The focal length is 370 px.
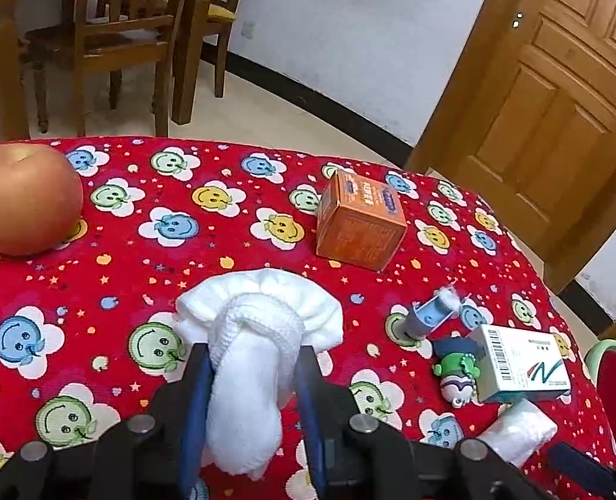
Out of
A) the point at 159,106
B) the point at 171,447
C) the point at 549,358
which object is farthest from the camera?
the point at 159,106

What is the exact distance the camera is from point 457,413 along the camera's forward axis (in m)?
0.188

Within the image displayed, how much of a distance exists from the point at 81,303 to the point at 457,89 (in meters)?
1.579

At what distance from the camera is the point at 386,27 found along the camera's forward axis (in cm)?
140.3

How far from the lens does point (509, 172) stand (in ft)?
5.186

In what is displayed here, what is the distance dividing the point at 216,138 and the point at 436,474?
4.812 feet

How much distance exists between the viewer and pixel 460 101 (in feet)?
4.673

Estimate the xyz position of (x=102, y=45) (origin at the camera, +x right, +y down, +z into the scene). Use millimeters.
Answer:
(-566, -605, 808)

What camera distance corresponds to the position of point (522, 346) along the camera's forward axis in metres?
0.214

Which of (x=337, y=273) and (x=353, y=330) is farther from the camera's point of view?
(x=337, y=273)

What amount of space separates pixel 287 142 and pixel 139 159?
1.335 metres

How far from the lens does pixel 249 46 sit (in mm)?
1824

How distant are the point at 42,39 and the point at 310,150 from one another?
1.142 m

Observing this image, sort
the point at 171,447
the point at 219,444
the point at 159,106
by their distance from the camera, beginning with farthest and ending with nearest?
1. the point at 159,106
2. the point at 219,444
3. the point at 171,447

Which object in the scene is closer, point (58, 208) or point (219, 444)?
point (219, 444)

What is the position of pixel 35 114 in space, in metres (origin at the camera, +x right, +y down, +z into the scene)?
(-1.096, -0.582, 1.119)

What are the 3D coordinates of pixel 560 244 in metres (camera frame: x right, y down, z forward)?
(1.295, -0.037, 1.532)

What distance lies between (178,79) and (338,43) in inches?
31.59

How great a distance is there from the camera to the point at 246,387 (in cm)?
9.7

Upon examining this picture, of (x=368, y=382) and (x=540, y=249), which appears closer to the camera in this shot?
(x=368, y=382)

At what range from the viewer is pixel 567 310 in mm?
1401

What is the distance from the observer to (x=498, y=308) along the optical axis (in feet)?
0.887

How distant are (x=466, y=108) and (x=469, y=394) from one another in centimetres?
168.7
